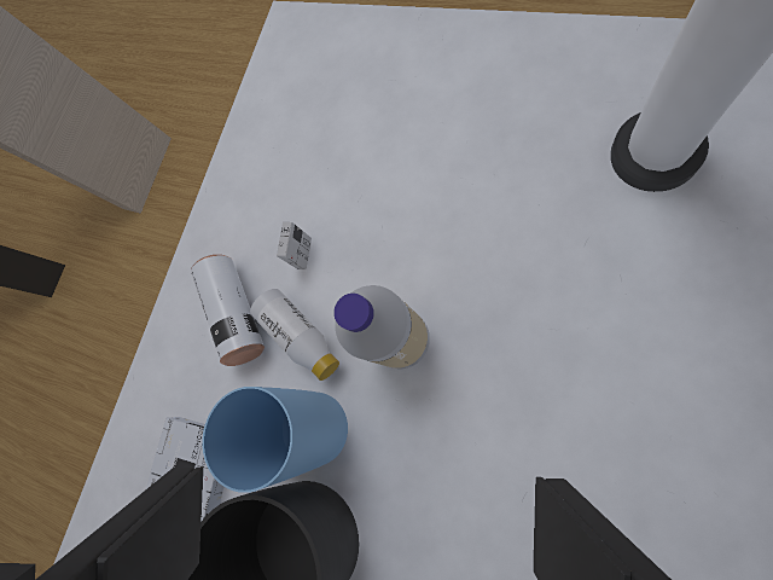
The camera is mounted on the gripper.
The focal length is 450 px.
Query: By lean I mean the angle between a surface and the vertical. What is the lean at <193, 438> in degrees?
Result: 90°
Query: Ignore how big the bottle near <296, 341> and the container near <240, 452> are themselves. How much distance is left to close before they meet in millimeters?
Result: 13 mm
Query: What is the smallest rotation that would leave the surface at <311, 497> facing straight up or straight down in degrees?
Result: 87°
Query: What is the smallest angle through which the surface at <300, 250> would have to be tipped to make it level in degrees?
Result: 90°
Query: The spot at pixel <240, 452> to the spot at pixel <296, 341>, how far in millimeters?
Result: 127 mm
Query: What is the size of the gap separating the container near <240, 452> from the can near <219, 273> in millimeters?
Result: 68 mm
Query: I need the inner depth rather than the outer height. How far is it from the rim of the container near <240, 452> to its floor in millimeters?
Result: 142 mm
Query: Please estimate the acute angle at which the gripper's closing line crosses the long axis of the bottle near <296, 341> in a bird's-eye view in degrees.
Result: 42°
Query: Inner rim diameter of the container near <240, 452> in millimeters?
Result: 84 mm
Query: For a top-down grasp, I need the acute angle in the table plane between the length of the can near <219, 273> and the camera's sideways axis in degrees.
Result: 65°
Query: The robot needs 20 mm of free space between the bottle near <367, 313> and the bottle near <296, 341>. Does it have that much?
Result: yes
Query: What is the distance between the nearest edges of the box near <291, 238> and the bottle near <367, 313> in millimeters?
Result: 118 mm
